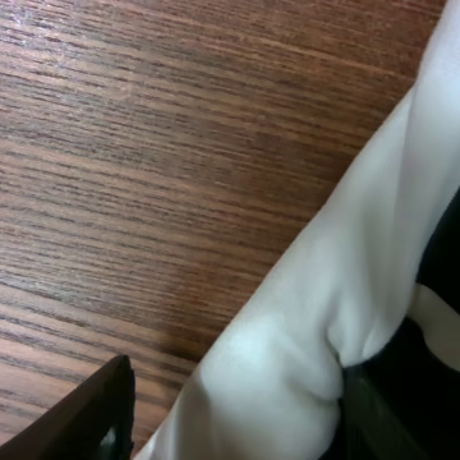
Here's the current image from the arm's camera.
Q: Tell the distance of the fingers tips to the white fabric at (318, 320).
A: approx 2.5 cm
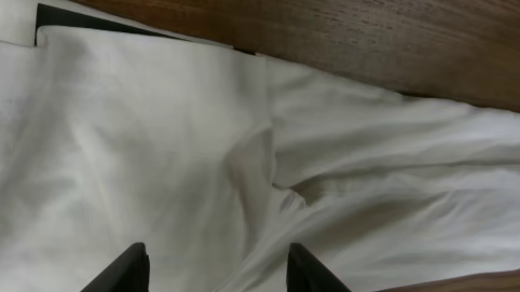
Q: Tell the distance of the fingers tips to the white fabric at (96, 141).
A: approx 7.8 cm
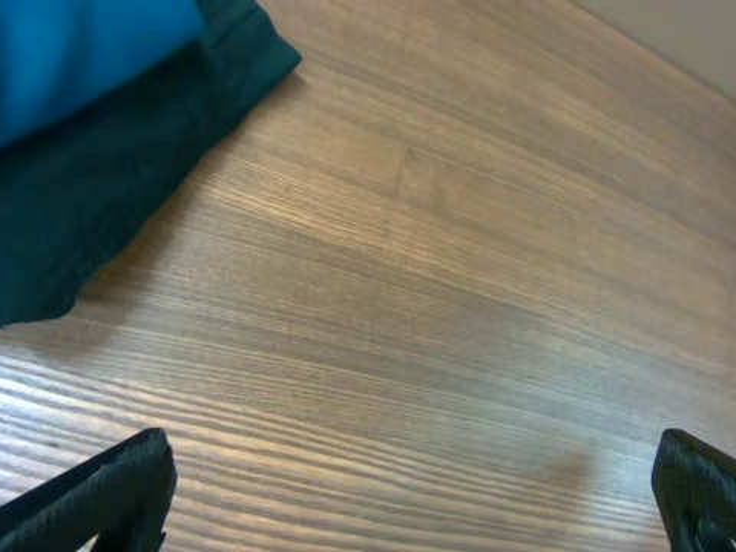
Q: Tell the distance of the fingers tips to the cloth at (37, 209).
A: approx 21.0 cm
